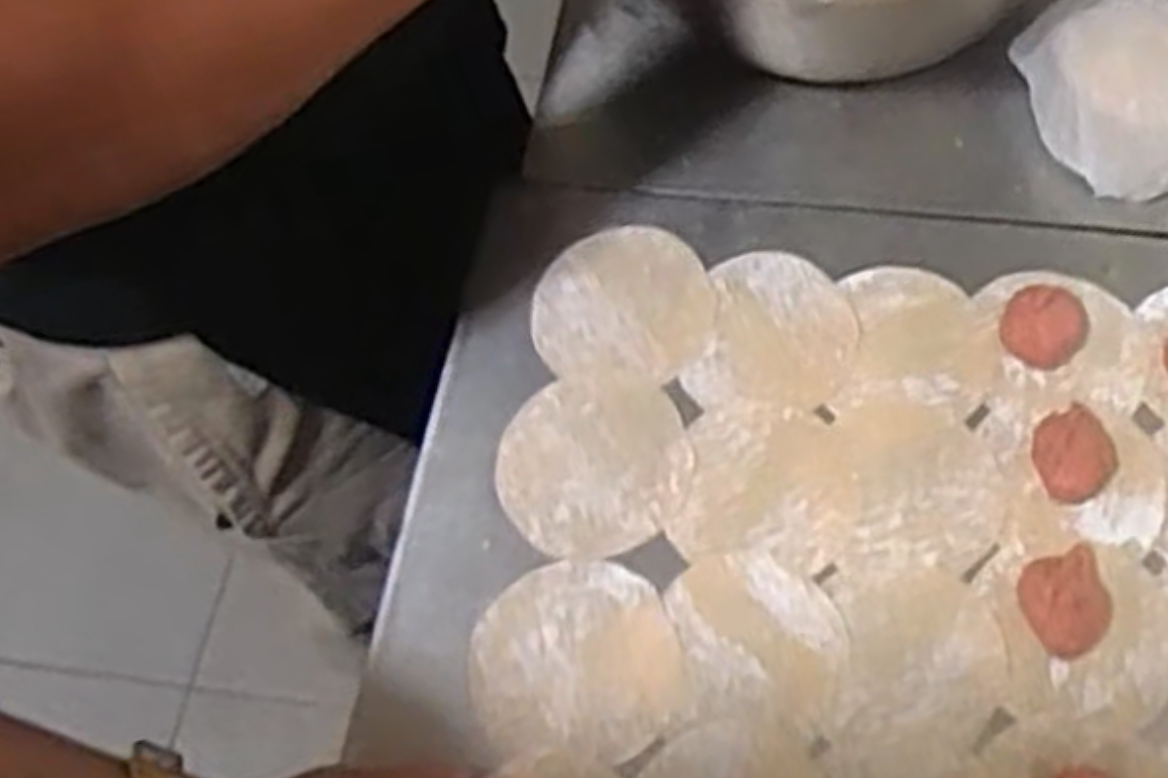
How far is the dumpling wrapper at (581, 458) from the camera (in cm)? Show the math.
Edges: (494, 468), (690, 468)
Physical size ≈ 8.5 cm
Size in the image = 690 − 494 = 196 px
Focal length ≈ 1340 px
Distance from the camera = focal length × physical size / size in the image = 1340 × 8.5 / 196 = 58.1 cm
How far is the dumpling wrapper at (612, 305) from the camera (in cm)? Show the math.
Edges: (530, 305), (717, 305)
Physical size ≈ 8.6 cm
Size in the image = 717 − 530 = 187 px
Distance from the camera = focal length × physical size / size in the image = 1340 × 8.6 / 187 = 61.6 cm
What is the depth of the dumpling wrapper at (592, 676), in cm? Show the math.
Edges: (468, 664), (686, 664)
Physical size ≈ 8.8 cm
Size in the image = 686 − 468 = 218 px
Distance from the camera = focal length × physical size / size in the image = 1340 × 8.8 / 218 = 54.1 cm
